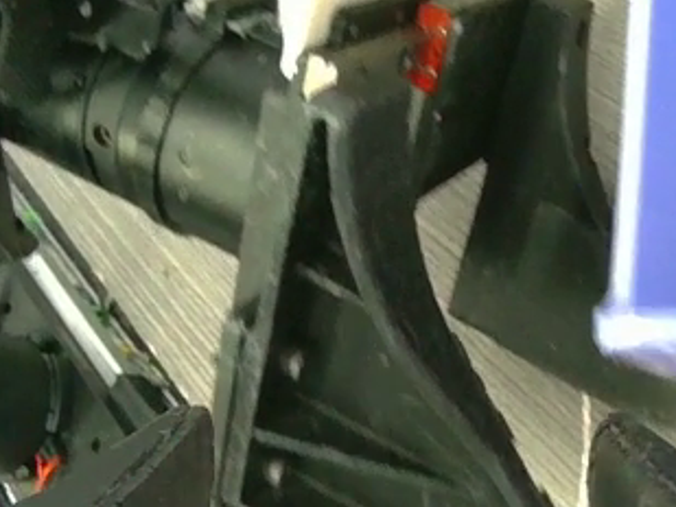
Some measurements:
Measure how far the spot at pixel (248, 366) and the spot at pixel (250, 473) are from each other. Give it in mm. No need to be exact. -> 27 mm
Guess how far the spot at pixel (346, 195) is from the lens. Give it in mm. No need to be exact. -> 167 mm
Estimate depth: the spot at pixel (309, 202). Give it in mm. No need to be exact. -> 176 mm
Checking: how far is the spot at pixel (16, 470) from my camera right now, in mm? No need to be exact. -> 417 mm
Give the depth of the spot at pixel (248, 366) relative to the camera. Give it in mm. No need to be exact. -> 191 mm
